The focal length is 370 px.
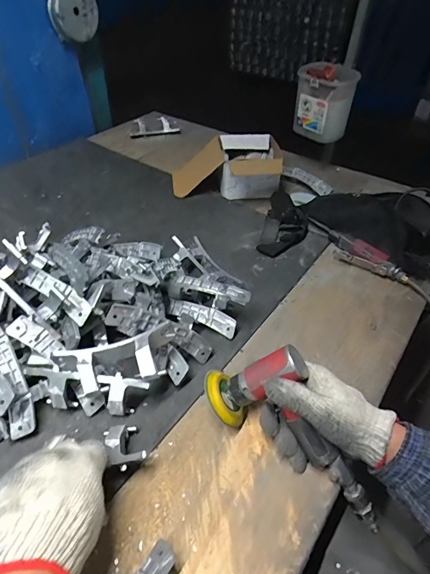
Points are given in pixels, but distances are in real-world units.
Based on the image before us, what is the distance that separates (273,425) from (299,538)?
11.2 cm

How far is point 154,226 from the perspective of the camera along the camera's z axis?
30.96 inches

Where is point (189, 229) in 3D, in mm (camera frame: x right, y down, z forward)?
(-53, -120, 759)

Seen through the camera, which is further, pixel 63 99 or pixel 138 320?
pixel 63 99

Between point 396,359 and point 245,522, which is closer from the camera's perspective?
point 245,522

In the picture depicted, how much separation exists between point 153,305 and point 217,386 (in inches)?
6.12

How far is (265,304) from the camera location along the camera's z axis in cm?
61.7

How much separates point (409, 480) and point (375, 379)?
14.6cm

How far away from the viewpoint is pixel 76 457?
0.333 meters

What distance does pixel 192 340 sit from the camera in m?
0.520

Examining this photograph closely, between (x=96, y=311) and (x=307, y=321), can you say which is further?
(x=307, y=321)

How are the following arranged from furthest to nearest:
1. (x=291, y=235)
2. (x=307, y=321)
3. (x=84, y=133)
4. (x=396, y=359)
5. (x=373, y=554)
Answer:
(x=84, y=133)
(x=291, y=235)
(x=307, y=321)
(x=396, y=359)
(x=373, y=554)

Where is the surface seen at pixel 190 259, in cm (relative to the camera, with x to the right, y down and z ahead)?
(-4.2, -4.9, 63.8)

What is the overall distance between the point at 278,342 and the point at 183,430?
196 mm

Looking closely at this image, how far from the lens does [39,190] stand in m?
0.869

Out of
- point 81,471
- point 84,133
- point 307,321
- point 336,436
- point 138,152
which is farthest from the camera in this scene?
point 84,133

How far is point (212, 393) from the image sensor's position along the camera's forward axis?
438 mm

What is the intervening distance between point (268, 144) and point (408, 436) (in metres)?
0.730

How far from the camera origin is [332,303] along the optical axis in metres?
0.619

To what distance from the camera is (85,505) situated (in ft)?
1.011

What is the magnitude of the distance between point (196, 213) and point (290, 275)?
10.40 inches

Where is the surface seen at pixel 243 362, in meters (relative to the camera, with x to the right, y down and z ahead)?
(0.042, 0.111, 0.540)

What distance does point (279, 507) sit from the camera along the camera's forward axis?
1.304 feet
